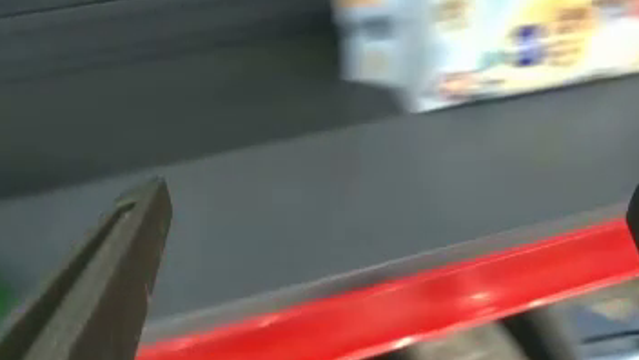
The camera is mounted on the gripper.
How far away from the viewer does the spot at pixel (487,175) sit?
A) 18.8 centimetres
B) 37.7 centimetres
B
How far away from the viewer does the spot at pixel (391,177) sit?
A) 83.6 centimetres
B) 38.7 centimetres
B
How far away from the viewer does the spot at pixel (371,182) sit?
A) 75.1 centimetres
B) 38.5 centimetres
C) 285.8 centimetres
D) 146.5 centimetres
B
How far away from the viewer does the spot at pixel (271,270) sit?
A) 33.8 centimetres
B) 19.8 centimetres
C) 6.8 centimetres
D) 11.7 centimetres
A
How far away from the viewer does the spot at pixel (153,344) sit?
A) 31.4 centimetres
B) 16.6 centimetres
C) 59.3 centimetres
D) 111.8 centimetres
A
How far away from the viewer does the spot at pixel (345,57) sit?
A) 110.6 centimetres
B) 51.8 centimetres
B
